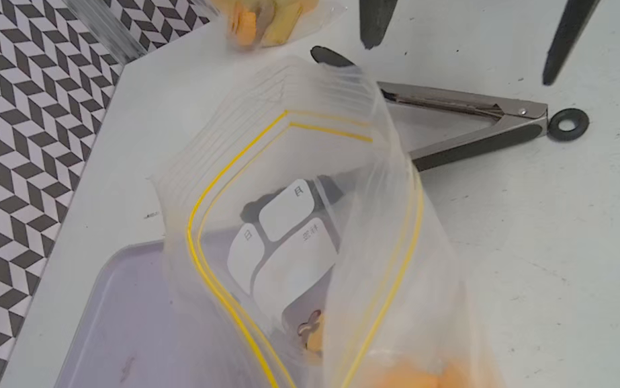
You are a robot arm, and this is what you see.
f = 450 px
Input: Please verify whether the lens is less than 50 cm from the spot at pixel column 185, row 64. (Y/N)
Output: N
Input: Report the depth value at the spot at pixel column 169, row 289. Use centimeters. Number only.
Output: 39.3
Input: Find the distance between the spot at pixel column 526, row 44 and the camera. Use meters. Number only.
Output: 0.354
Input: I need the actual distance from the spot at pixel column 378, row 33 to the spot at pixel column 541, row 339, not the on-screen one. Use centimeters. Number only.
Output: 17.0
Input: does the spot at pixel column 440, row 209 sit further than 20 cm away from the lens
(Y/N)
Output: Y
